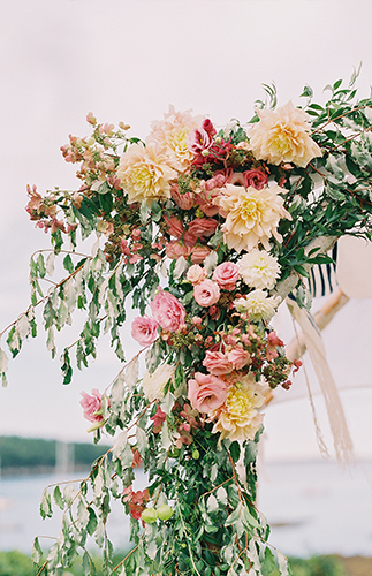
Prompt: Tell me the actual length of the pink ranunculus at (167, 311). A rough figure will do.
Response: 0.1 m.

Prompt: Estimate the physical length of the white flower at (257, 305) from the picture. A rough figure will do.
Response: 0.1 m.

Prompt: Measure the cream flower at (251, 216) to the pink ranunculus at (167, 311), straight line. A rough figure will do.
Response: 0.3 m.

